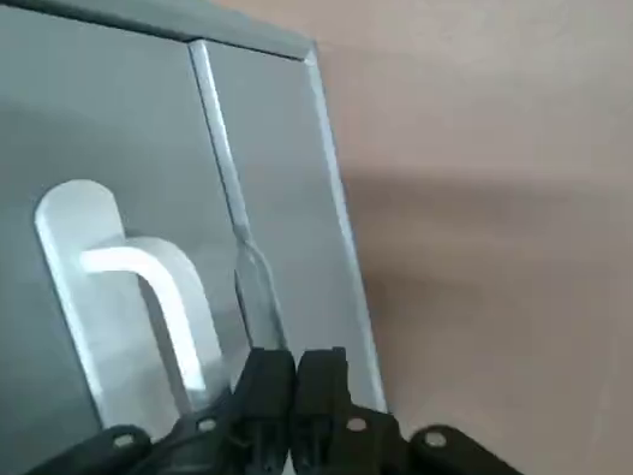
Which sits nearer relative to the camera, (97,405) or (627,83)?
(97,405)

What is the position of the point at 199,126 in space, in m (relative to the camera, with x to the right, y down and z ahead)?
(-0.053, -0.051, 0.212)

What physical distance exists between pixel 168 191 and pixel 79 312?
6.5 centimetres

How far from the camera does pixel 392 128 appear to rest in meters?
0.35

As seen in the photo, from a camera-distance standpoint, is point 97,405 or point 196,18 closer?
point 97,405

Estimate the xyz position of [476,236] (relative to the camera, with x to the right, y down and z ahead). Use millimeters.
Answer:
(123, -1, 356)

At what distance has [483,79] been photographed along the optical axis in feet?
1.07

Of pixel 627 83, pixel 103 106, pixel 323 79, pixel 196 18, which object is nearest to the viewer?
pixel 103 106

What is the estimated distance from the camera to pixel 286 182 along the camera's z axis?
287 millimetres

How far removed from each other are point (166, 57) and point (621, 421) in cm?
40.9

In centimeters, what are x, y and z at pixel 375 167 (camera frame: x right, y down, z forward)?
(4.6, -5.5, 36.5)

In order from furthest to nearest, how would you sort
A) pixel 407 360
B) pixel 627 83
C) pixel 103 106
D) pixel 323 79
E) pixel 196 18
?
pixel 407 360 → pixel 323 79 → pixel 627 83 → pixel 196 18 → pixel 103 106

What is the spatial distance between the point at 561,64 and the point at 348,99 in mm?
150

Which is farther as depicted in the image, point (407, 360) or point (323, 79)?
point (407, 360)

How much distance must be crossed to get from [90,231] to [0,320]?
3.5 centimetres

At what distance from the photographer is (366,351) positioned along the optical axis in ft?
1.30

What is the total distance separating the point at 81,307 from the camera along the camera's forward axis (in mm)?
136

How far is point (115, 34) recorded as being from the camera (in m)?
0.17

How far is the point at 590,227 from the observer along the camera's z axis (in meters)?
0.33

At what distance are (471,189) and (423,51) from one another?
108 millimetres

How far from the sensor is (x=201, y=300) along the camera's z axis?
0.14m

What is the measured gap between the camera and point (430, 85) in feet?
1.10

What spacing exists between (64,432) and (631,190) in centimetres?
35.3
